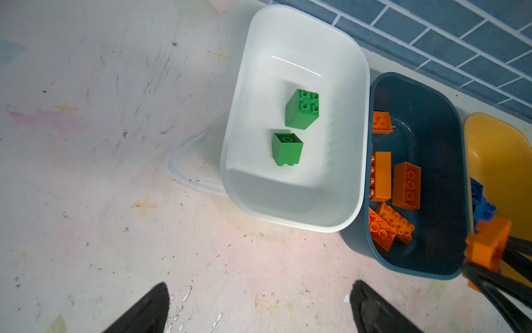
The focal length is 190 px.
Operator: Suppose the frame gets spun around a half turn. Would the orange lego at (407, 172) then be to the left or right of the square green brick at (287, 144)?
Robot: Left.
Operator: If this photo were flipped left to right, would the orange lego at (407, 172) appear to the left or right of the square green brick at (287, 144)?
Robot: Left.
